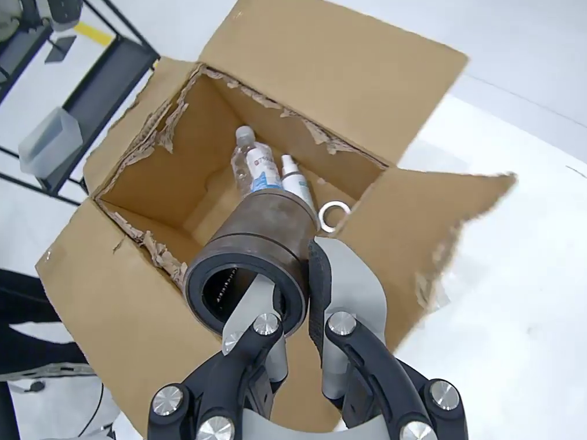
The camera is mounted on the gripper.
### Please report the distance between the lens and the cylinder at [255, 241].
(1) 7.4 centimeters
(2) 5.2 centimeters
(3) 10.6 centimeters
(3)

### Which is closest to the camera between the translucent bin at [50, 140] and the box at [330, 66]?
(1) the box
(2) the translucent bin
(1)

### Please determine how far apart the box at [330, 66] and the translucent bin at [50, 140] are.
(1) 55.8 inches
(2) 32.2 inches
(1)

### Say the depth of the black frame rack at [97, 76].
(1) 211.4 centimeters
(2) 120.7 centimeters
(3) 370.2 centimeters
(2)

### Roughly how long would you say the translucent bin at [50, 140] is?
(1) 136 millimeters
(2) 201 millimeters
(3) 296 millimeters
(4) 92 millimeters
(3)

